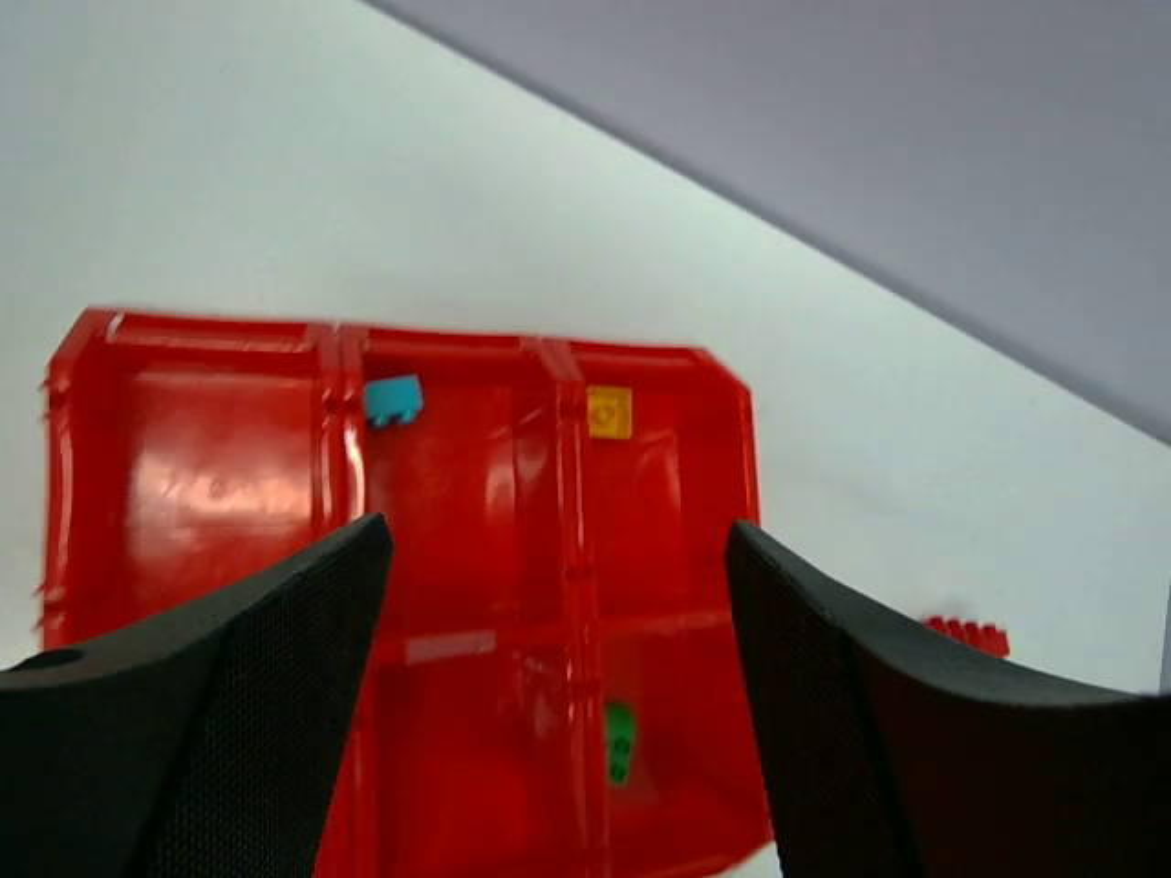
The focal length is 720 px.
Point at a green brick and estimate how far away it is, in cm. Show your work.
Location: (623, 743)
Endpoints: (621, 703), (621, 783)
Size in the image = 783 − 703 = 80 px
True size ≈ 4.9 cm
Distance from the camera = focal length × true size ÷ size in the image = 720 × 4.9 ÷ 80 = 44.1 cm
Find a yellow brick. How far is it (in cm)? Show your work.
Location: (610, 412)
Endpoints: (610, 386), (610, 438)
Size in the image = 438 − 386 = 52 px
True size ≈ 3.3 cm
Distance from the camera = focal length × true size ÷ size in the image = 720 × 3.3 ÷ 52 = 45.7 cm
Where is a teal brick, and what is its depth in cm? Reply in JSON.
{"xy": [392, 399], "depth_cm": 39.9}
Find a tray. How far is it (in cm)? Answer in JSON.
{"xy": [202, 458], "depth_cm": 39.2}
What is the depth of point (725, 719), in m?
0.46
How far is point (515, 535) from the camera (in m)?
0.45
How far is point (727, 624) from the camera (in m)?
0.42
